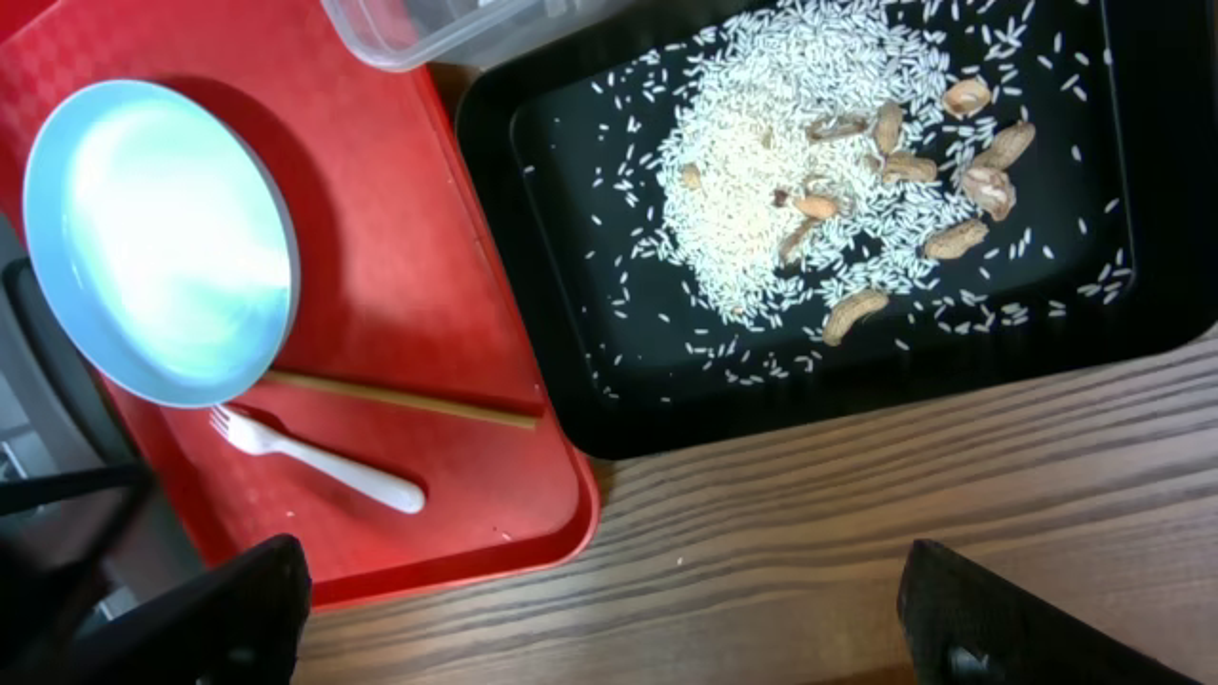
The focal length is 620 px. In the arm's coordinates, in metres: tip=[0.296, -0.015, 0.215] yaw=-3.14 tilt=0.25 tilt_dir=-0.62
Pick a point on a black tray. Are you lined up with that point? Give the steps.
Black tray: at (640, 402)
Where the gripper would land: (698, 289)
Gap right in the picture ≈ -0.028 m
Gap up in the picture ≈ -0.063 m
Picture right, in the arm's axes = (cos(yaw), sin(yaw)) = (cos(-3.14), sin(-3.14)) = (-1.000, -0.002)
Picture up, in the arm's axes = (-sin(yaw), cos(yaw)) = (0.002, -1.000)
Move = gap right * picture right + gap up * picture up = -0.028 * (-1.000, -0.002) + (-0.063) * (0.002, -1.000) = (0.028, 0.063) m
New position = tip + move = (0.296, -0.015) + (0.028, 0.063) = (0.324, 0.048) m
Length of the move = sqrt(0.028^2 + 0.063^2) = 0.069 m
Lined up (within 0.02 m)? 0.069 >= 0.02, so no
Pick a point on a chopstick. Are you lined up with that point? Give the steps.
Chopstick: at (400, 398)
Where the gripper would land: (698, 289)
Gap right in the picture ≈ -0.170 m
Gap up in the picture ≈ -0.074 m
Picture right, in the arm's axes = (cos(yaw), sin(yaw)) = (cos(-3.14), sin(-3.14)) = (-1.000, -0.002)
Picture up, in the arm's axes = (-sin(yaw), cos(yaw)) = (0.002, -1.000)
Move = gap right * picture right + gap up * picture up = -0.170 * (-1.000, -0.002) + (-0.074) * (0.002, -1.000) = (0.170, 0.074) m
New position = tip + move = (0.296, -0.015) + (0.170, 0.074) = (0.466, 0.059) m
Length of the move = sqrt(0.170^2 + 0.074^2) = 0.185 m
Lined up (within 0.02 m)? 0.185 >= 0.02, so no
